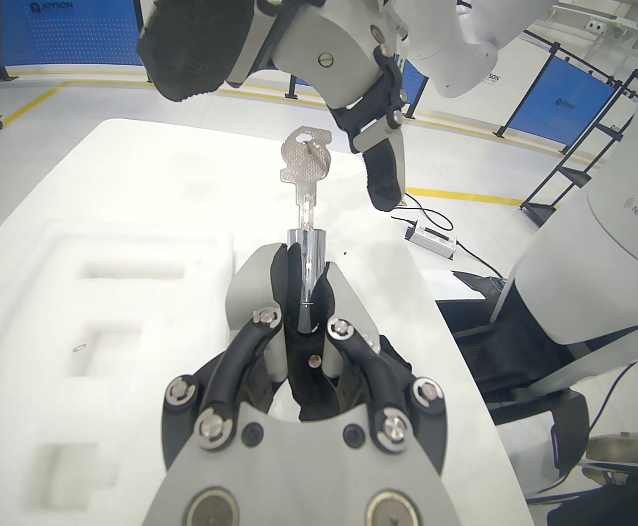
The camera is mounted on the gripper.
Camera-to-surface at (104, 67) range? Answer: Roughly 7 ft.
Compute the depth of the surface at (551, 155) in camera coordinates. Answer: Depth: 10 ft.
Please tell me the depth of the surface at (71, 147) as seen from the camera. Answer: About 5 ft.
